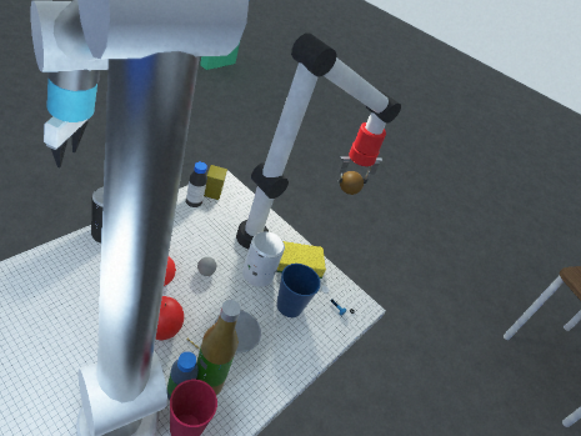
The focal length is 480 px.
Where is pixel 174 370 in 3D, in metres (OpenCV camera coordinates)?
(-0.197, 0.254, 0.840)

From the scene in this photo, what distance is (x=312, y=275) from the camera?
1.070 meters

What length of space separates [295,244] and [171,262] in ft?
1.035

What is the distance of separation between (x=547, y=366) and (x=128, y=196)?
2.302m

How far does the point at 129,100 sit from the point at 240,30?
107 mm

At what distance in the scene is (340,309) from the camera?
1121mm

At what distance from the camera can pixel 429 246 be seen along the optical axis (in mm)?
2613

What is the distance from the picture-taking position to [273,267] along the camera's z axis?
3.530 feet

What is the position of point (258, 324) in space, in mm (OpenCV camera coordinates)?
(-68, 216, 1024)

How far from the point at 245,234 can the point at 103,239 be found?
2.187 ft

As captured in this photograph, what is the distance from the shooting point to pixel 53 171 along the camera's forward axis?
2.255 metres

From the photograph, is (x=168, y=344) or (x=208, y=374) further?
(x=168, y=344)

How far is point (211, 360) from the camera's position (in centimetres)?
82.7

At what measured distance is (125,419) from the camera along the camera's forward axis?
71.7cm

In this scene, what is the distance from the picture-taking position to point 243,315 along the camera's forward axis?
1036mm

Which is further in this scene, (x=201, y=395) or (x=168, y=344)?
(x=168, y=344)

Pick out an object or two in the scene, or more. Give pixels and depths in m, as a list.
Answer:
- bottle (196, 185): 1.187 m
- sponge (302, 256): 1.174 m
- can (263, 259): 1.049 m
